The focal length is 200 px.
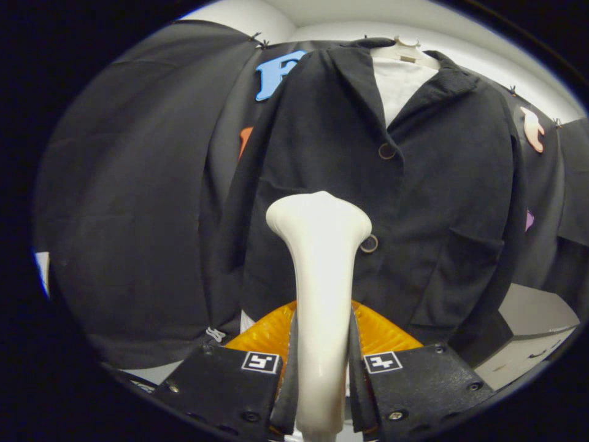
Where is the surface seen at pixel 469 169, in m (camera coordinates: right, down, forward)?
(0.196, -0.071, 0.152)

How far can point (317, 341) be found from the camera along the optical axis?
9.2 centimetres

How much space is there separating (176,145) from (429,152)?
78.2cm

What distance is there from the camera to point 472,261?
16.0cm

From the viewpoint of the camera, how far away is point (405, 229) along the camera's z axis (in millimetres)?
192

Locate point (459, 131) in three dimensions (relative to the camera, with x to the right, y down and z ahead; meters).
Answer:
(0.190, -0.127, 0.148)

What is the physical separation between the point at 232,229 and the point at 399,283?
0.24 m

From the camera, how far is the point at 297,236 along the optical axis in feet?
0.44

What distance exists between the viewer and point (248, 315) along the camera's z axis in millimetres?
277

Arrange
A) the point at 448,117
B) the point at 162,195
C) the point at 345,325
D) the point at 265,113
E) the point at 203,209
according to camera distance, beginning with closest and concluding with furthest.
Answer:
the point at 345,325, the point at 448,117, the point at 265,113, the point at 162,195, the point at 203,209

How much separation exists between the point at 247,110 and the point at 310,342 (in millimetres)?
910

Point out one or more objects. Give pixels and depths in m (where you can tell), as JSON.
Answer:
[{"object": "garment steamer", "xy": [319, 276], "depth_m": 0.116}, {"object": "white hanger", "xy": [404, 49]}, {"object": "black jacket", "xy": [377, 202], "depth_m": 0.200}, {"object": "grey box", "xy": [533, 325]}]

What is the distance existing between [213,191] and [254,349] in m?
0.81

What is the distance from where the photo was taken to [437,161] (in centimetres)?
16.6

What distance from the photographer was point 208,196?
79.9 cm

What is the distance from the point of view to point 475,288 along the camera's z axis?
0.15m

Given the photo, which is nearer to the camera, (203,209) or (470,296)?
(470,296)

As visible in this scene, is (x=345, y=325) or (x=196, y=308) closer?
(x=345, y=325)
